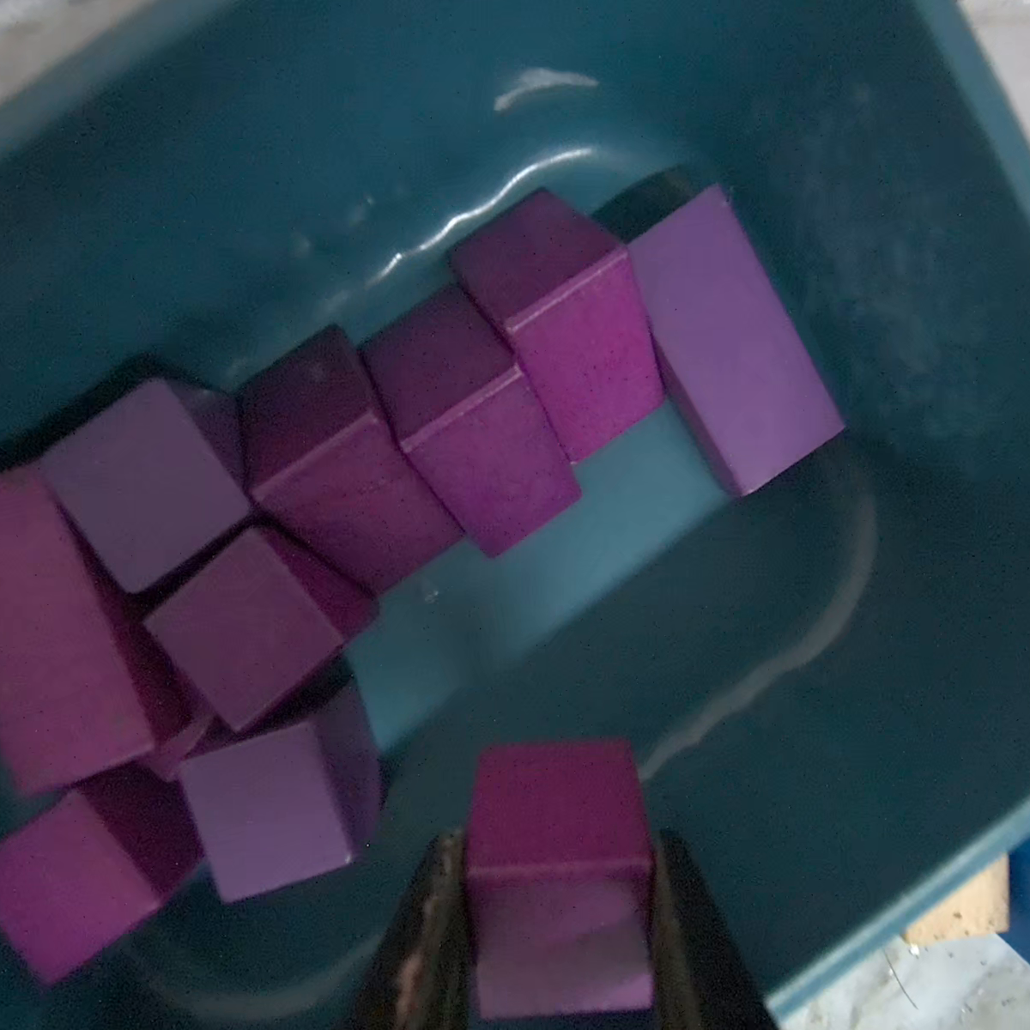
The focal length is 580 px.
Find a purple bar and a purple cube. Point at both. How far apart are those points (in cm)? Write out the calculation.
Purple bar: at (338, 484), depth ~ 11.9 cm
Purple cube: at (744, 384), depth ~ 13.1 cm
Difference in the image plane ~ 9.0 cm
Depth difference = 13.1 - 11.9 = 1.2 cm
Straight-line distance = sqrt(difference in the image plane**2 + depth difference**2) = sqrt(9.0**2 + 1.2**2) = 9.1 cm
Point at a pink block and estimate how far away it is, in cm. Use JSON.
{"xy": [69, 674], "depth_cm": 11.3}
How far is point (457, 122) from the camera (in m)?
0.128
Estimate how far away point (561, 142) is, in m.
0.136
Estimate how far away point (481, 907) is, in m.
0.082
